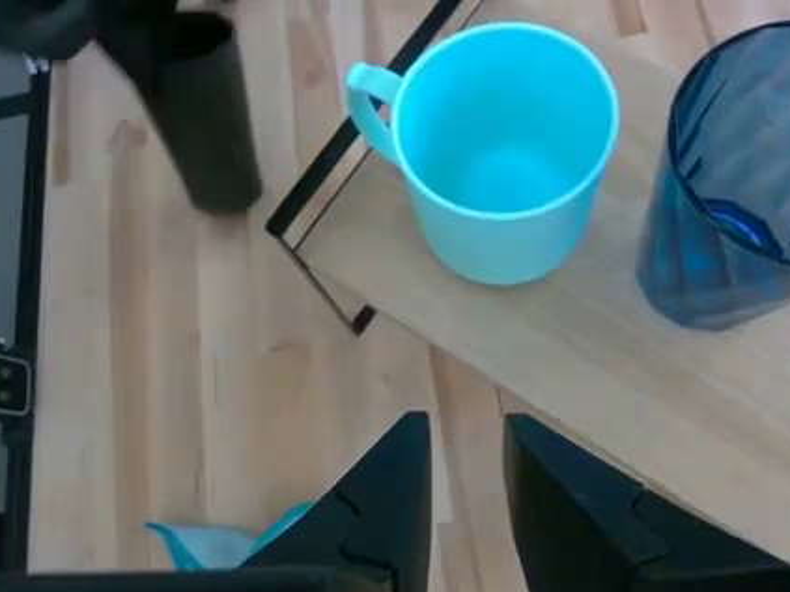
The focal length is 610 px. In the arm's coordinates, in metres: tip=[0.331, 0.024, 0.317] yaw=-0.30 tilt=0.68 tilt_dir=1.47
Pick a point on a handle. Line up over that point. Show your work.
Handle: at (374, 83)
Going straight down, the gripper lands at: (505, 491)
Offset right in the image ≈ -0.048 m
Offset up in the image ≈ 0.162 m
Image right, in the arm's axes = (cos(yaw), sin(yaw)) = (cos(-0.30), sin(-0.30)) = (0.955, -0.296)
Image up, in the arm's axes = (-sin(yaw), cos(yaw)) = (0.296, 0.955)
Move = offset right × image right + offset up × image up = -0.048 × (0.955, -0.296) + 0.162 × (0.296, 0.955) = (0.002, 0.169) m
Target = tip + move = (0.331, 0.024) + (0.002, 0.169) = (0.333, 0.193) m
Length of the move = √(0.002² + 0.169²) = 0.169 m
Lined up already (within 0.02 m)? 0.169 ≥ 0.02, so no
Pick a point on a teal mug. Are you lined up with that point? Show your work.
Teal mug: at (497, 139)
Going straight down, the gripper lands at: (505, 491)
Offset right in the image ≈ 0.002 m
Offset up in the image ≈ 0.164 m
Image right, in the arm's axes = (cos(yaw), sin(yaw)) = (cos(-0.30), sin(-0.30)) = (0.955, -0.296)
Image up, in the arm's axes = (-sin(yaw), cos(yaw)) = (0.296, 0.955)
Move = offset right × image right + offset up × image up = 0.002 × (0.955, -0.296) + 0.164 × (0.296, 0.955) = (0.050, 0.156) m
Target = tip + move = (0.331, 0.024) + (0.050, 0.156) = (0.381, 0.180) m
Length of the move = √(0.050² + 0.156²) = 0.164 m
Lined up (within 0.02 m)? 0.164 ≥ 0.02, so no
